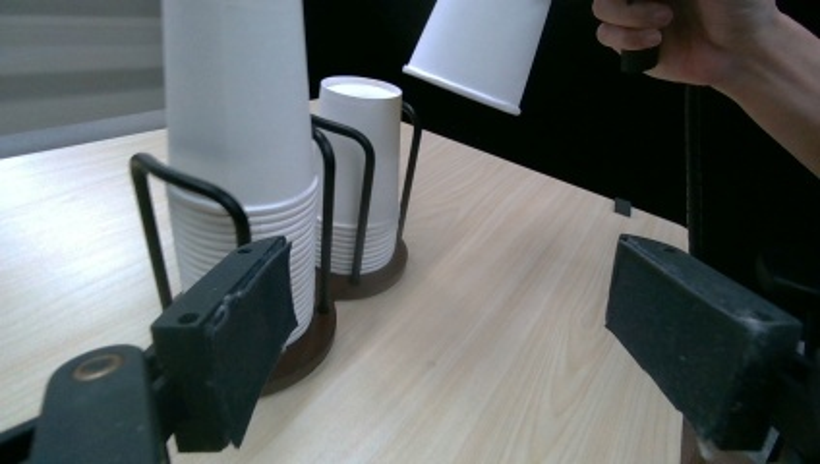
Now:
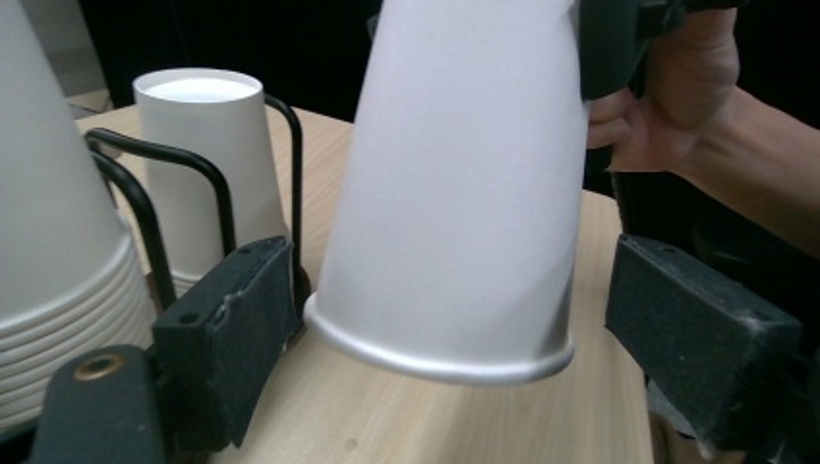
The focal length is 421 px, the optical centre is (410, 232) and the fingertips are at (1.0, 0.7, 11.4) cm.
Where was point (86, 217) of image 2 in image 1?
[304, 156]
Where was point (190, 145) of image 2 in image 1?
[352, 127]
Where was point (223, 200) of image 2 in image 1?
[369, 166]
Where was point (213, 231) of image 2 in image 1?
[356, 197]
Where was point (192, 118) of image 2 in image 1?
[355, 108]
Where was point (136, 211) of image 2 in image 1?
[325, 160]
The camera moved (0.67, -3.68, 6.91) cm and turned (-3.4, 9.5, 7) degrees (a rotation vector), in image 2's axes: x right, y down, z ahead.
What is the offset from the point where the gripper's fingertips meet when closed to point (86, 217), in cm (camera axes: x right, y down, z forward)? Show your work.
In image 1: (304, 156)
Lens distortion: small
Corrected for the turn = (304, 156) rotated by (3.4, -9.5, -7) degrees = (213, 143)
Shift in x = 213 - 86 = 127 px
Pixels from centre = 213 - 410 = -197 px
Depth = (focal length × move right - pixels from centre × move ahead) / shift = (421 × 0.67 - (-197) × 6.91) / 127 = (282.07 - (-1361.27)) / 127 = 1643.34 / 127 = 12.9 cm
Right of the camera ≈ -10.1 cm
Down from the camera ≈ -0.5 cm
From the fingertips = (right, down, depth) - fingertips = (-10.1, -0.5, 12.9) - (1.0, 0.7, 11.4) = (-11.1, -1.2, 1.5) cm
Between the fingers? no
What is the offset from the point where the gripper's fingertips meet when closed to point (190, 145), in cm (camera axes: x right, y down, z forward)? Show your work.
In image 1: (352, 127)
Lens distortion: small
Corrected for the turn = (352, 127) rotated by (3.4, -9.5, -7) degrees = (262, 108)
Shift in x = 262 - 190 = 72 px
Pixels from centre = 262 - 410 = -148 px
Depth = (focal length × move right - pixels from centre × move ahead) / shift = (421 × 0.67 - (-148) × 6.91) / 72 = (282.07 - (-1022.68)) / 72 = 1304.75 / 72 = 18.1 cm
Right of the camera = (x - centre x) × depth / focal length = (190 - 410) × 18.1 / 421 = -9.5 cm
Down from the camera = (y - centre y) × depth / focal length = (145 - 232) × 18.1 / 421 = -3.7 cm
From the fingertips = (right, down, depth) - fingertips = (-9.5, -3.7, 18.1) - (1.0, 0.7, 11.4) = (-10.5, -4.4, 6.7) cm
Between the fingers? no
